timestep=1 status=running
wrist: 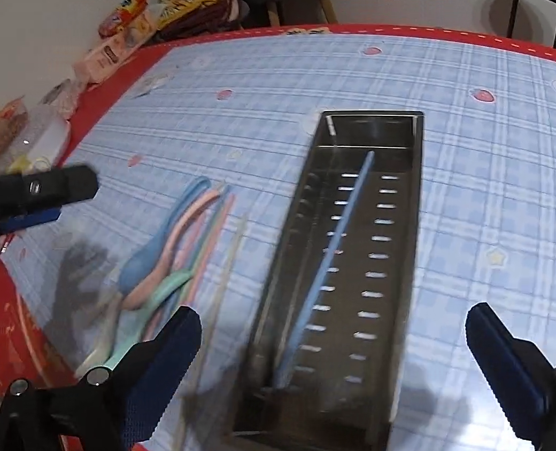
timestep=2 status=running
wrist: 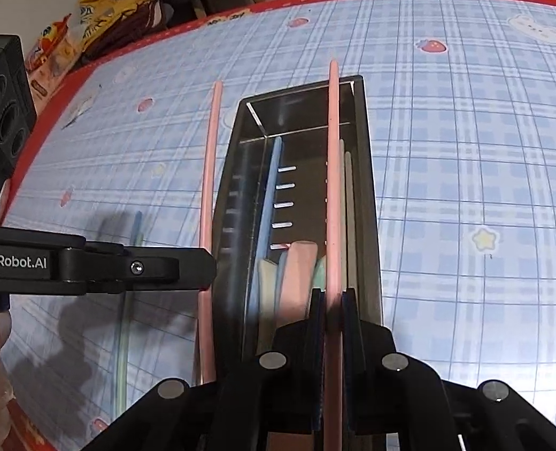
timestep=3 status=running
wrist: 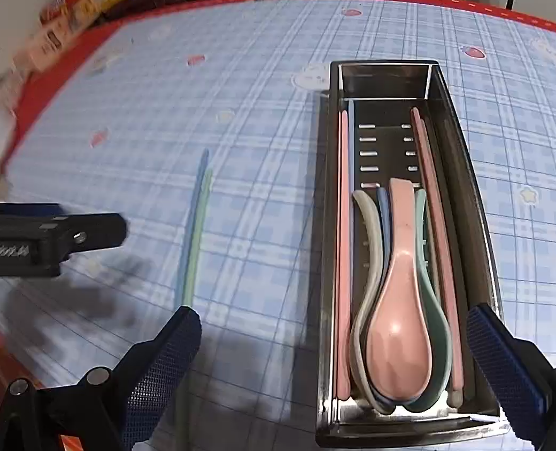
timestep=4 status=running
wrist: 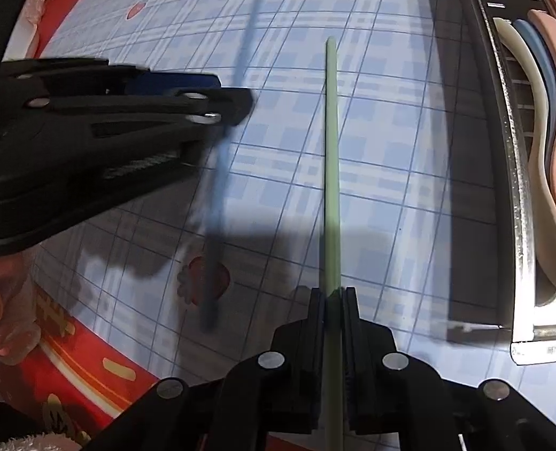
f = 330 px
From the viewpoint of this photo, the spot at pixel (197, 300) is 15.5 cm away.
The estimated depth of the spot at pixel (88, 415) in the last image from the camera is 16.8 cm.
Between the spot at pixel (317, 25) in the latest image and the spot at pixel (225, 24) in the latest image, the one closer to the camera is the spot at pixel (317, 25) in the latest image.
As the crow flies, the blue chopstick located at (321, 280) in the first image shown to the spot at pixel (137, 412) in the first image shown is 19.5 cm.
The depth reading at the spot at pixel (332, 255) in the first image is 26.0 cm.
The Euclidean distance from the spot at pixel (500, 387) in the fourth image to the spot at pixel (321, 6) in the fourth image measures 21.7 cm.
